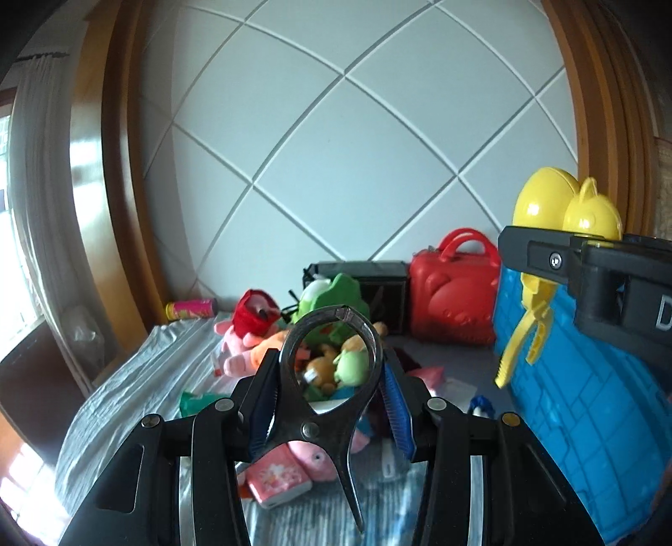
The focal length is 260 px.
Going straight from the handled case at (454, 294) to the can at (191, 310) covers 84.6 centimetres.
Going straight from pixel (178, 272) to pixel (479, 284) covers 102.1 centimetres.
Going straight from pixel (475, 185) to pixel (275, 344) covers 67.3 centimetres.
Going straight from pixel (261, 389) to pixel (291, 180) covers 70.8 centimetres.
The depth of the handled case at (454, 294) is 56.3 centimetres.
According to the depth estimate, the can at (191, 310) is 84.3 centimetres from the camera.
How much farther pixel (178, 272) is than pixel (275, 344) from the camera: 37.7 centimetres.
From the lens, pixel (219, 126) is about 64.4 centimetres away.
